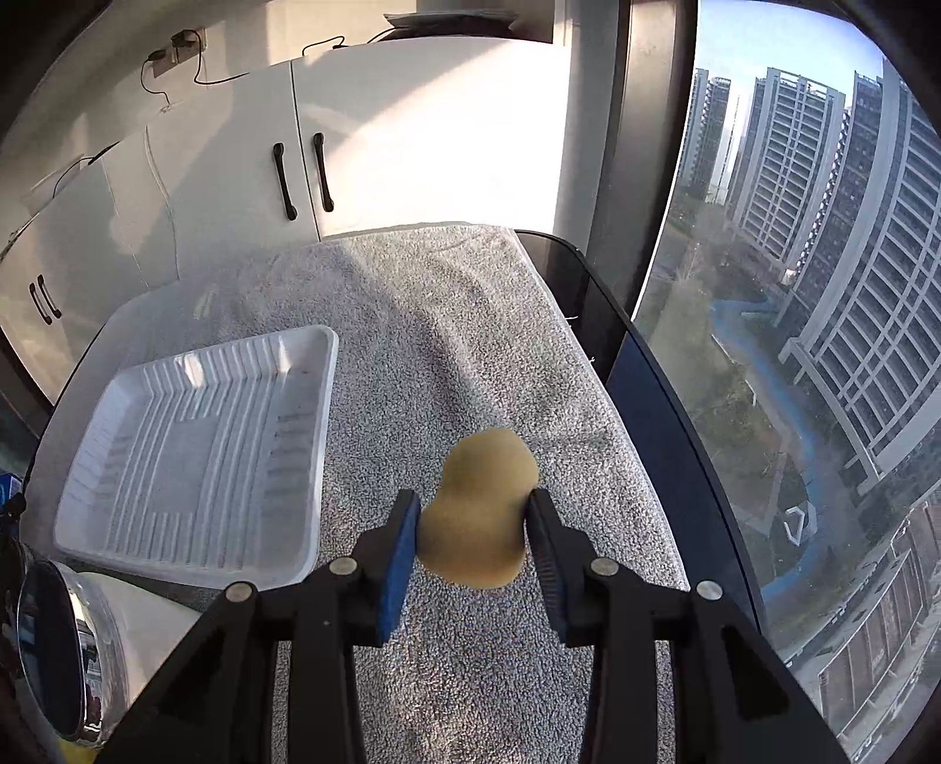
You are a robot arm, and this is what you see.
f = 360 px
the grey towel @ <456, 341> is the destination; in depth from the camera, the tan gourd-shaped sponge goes farther
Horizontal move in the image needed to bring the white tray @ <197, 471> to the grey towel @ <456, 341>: right.
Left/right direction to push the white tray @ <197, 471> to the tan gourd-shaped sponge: right.
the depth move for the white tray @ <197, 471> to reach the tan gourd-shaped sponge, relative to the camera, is closer
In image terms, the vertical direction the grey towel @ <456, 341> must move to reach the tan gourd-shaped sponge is down.
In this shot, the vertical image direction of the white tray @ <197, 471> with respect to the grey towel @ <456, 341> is down.
